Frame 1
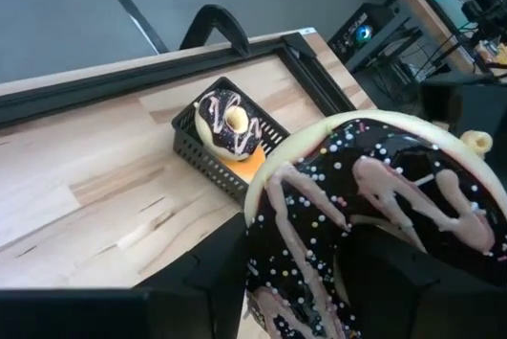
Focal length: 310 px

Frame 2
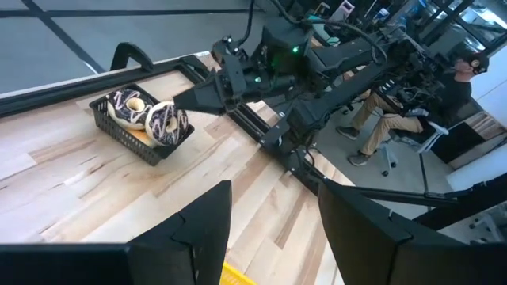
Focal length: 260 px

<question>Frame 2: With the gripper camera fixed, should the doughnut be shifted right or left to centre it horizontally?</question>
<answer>right</answer>
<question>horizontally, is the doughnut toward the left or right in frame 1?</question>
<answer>right</answer>
